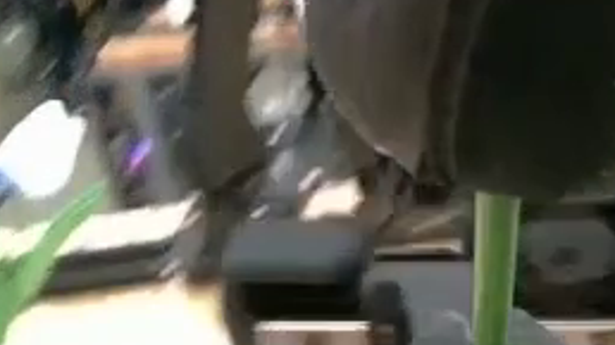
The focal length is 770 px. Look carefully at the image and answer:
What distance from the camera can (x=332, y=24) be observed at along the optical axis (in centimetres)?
8.0

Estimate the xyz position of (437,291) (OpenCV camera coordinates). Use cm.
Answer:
(3.3, 3.0, 19.3)

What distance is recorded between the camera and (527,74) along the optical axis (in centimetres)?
7.0

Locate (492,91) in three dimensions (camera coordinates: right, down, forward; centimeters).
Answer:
(1.8, -0.8, 7.2)

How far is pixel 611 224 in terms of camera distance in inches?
8.49

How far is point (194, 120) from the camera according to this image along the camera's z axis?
679mm

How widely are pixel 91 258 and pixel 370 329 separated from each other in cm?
65.9

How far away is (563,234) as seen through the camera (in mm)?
215

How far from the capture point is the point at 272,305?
21.2 cm

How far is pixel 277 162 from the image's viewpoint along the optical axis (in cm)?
70.3

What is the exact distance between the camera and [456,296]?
188 millimetres

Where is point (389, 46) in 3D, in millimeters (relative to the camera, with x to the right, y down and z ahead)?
(8, -12, 75)

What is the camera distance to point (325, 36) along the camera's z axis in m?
0.081
